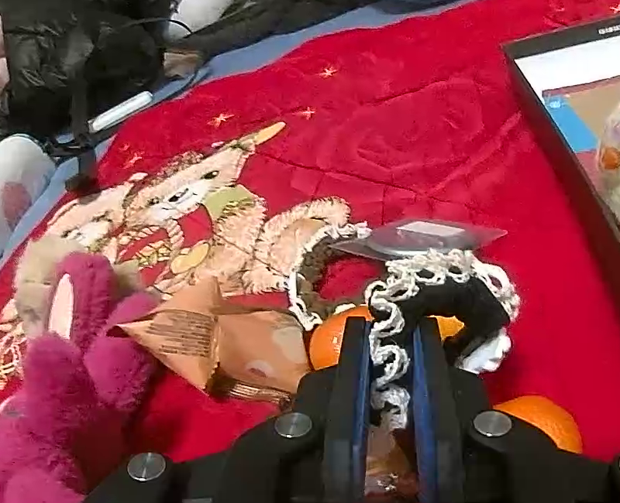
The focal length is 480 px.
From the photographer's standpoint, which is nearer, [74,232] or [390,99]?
[390,99]

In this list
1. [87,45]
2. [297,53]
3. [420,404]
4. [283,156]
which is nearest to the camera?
[420,404]

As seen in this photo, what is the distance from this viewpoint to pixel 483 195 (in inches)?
10.44

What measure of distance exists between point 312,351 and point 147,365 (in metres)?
0.10

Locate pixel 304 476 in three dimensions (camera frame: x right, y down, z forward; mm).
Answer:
(-2, 37, 74)

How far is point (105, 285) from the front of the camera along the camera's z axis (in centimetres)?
25.6

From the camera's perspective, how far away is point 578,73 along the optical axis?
291 mm

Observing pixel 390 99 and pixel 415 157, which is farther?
pixel 390 99

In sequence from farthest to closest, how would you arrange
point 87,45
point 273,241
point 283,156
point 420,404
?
1. point 87,45
2. point 283,156
3. point 273,241
4. point 420,404

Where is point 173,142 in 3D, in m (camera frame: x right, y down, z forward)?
(-0.164, -0.124, 0.537)

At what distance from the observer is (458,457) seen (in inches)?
2.70

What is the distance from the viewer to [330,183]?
0.34m

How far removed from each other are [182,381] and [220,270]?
90 millimetres

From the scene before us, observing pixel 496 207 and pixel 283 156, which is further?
pixel 283 156

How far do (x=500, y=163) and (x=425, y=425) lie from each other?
0.792 ft

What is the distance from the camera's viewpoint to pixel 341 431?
3.05 inches

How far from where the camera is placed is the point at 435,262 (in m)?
0.12

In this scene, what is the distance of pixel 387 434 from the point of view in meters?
0.11

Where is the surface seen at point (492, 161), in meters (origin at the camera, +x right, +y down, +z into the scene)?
(0.116, -0.057, 0.285)

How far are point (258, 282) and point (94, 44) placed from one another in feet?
2.42

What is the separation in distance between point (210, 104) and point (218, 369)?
44.9 centimetres

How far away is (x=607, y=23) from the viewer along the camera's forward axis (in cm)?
28.5

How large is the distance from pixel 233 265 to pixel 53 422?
170mm
